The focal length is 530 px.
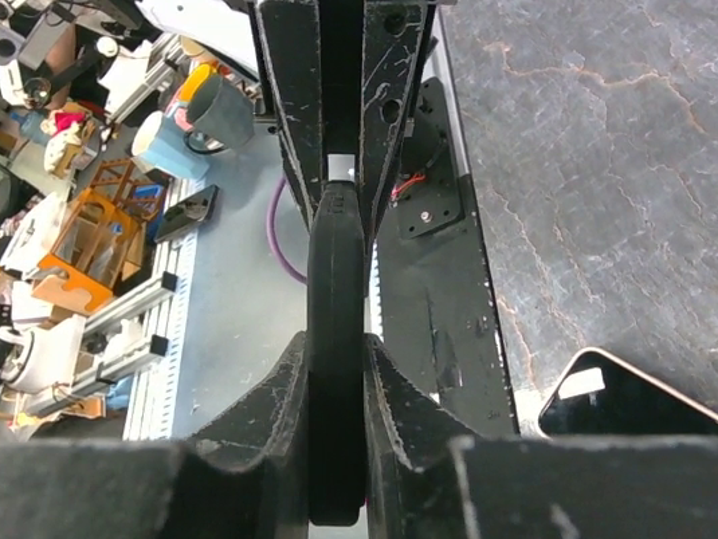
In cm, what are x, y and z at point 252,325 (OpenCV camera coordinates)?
(-13.3, 7.0, 65.5)

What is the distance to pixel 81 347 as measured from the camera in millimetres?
902

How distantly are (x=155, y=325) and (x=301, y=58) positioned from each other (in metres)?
0.713

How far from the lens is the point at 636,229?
39.5 centimetres

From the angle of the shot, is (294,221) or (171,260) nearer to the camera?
(294,221)

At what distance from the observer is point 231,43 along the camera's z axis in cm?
46.9

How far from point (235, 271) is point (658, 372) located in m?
0.533

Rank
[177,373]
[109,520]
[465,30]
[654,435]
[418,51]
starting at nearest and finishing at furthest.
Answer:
[109,520] → [418,51] → [654,435] → [465,30] → [177,373]

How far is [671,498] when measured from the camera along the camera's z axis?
3.2 cm

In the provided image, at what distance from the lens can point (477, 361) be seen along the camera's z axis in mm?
438

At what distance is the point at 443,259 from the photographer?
1.639 ft

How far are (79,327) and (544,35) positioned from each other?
0.846 metres

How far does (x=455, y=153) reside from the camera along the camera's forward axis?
0.544 m

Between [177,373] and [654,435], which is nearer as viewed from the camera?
[654,435]

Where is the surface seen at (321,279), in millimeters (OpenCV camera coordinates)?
(-8, 2, 116)

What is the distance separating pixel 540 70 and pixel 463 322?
0.857ft

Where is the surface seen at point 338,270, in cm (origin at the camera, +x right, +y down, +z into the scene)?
(-0.5, 0.0, 11.7)

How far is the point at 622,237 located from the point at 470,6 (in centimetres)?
36.9

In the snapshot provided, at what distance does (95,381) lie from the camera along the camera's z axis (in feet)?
2.638

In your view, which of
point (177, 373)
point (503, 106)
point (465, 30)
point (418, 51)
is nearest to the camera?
point (418, 51)

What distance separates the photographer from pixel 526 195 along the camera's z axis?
1.541 feet

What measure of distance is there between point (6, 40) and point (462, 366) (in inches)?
24.27

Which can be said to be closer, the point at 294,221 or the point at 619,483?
the point at 619,483
